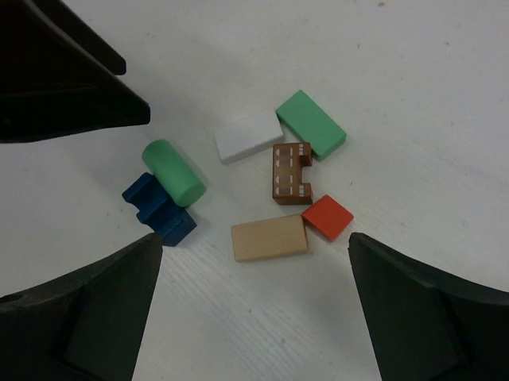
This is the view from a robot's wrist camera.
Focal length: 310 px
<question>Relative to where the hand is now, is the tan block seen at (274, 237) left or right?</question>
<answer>Right</answer>
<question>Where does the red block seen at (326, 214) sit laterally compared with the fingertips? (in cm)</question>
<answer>5.1 cm right</answer>
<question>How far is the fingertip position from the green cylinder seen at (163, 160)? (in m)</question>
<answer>0.140 m</answer>
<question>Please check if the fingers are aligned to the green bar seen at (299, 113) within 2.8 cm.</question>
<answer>No</answer>
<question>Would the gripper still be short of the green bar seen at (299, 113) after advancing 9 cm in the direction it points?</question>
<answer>Yes</answer>
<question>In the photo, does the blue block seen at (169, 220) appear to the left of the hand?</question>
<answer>Yes</answer>
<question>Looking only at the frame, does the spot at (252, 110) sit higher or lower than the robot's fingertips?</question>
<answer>Higher</answer>
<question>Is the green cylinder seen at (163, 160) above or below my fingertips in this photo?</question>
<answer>Above</answer>
